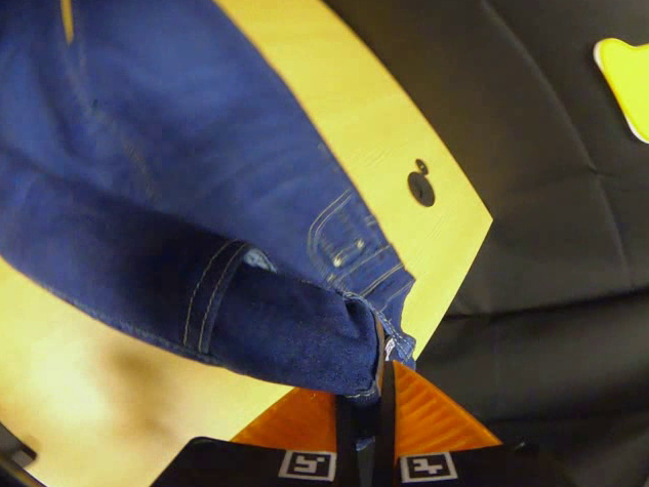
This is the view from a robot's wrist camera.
Where in the image can you see the waist? Answer "absent" if you can't see it.
(359, 255)

Is the jeans at (113, 153) or is the spot at (411, 435) the farther one from the camera? Answer "absent" if you can't see it.
The jeans at (113, 153)

Verify: the spot at (541, 170) has smaller depth from the camera than the spot at (337, 276). Write 1 for yes and 0 for no.
0

I'd like the distance from the camera to the spot at (624, 309). Use metres.
Roughly 0.412 m

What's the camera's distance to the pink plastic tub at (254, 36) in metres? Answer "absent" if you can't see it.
absent

